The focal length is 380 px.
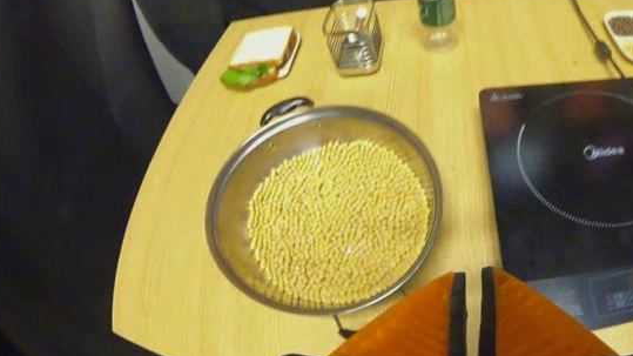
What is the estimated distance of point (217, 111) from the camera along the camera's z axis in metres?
0.591

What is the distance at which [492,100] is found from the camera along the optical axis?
1.173ft

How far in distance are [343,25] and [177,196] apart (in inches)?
14.22

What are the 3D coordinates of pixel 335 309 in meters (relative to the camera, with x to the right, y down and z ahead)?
(0.006, 0.127, 0.309)

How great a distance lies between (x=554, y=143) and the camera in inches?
11.79

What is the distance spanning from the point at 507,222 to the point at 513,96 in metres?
0.163

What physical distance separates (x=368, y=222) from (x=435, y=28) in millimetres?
317

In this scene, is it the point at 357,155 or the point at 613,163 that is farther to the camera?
the point at 357,155

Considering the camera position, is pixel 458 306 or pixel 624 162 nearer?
pixel 458 306

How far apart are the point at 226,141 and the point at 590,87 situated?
1.592ft

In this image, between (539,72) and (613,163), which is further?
(539,72)

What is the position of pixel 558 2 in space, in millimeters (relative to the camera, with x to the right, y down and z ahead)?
(398, -337, 473)

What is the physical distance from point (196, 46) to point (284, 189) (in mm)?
702

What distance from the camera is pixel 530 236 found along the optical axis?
0.886 ft

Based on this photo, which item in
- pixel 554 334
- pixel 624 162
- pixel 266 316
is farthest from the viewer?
pixel 266 316

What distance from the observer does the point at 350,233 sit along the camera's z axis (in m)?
0.380

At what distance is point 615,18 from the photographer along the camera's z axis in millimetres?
379

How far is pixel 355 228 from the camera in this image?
0.381 meters

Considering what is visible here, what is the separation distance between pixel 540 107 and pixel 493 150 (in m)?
0.078

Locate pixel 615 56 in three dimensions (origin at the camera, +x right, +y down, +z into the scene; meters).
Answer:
(0.401, -0.178, 0.364)

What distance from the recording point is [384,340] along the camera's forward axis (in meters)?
0.100

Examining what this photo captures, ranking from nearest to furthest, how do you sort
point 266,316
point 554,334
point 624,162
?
1. point 554,334
2. point 624,162
3. point 266,316

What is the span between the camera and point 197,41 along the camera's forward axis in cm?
92.8
